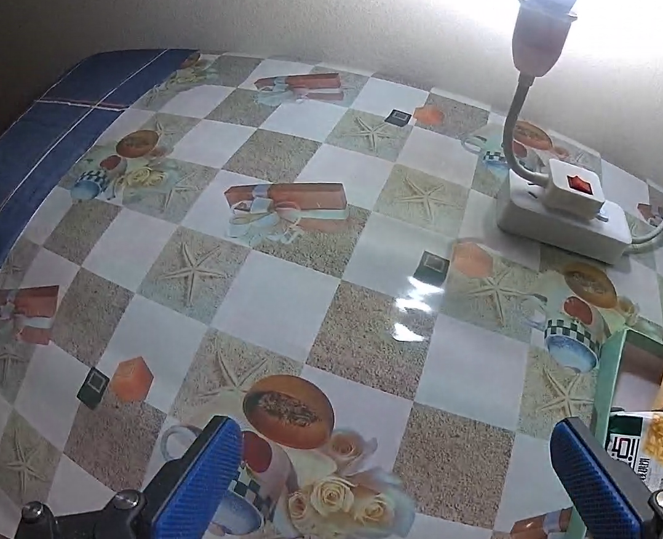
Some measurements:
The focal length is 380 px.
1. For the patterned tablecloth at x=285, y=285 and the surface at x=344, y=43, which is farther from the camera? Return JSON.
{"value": "surface at x=344, y=43"}
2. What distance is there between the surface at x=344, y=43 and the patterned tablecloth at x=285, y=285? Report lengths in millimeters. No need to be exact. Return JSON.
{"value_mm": 299}
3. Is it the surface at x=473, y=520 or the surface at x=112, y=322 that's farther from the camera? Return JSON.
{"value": "surface at x=112, y=322"}
